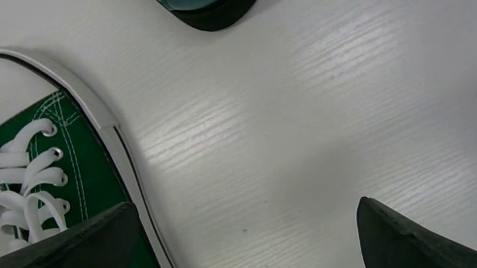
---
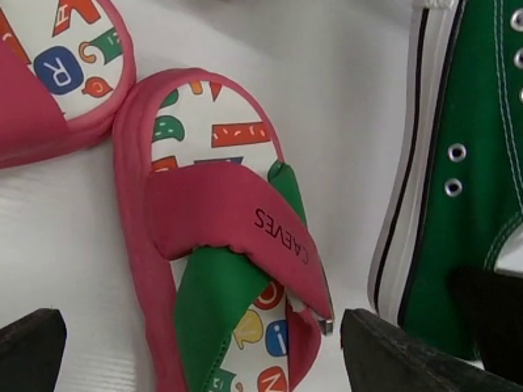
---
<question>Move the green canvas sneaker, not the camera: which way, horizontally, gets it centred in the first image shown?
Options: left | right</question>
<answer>right</answer>
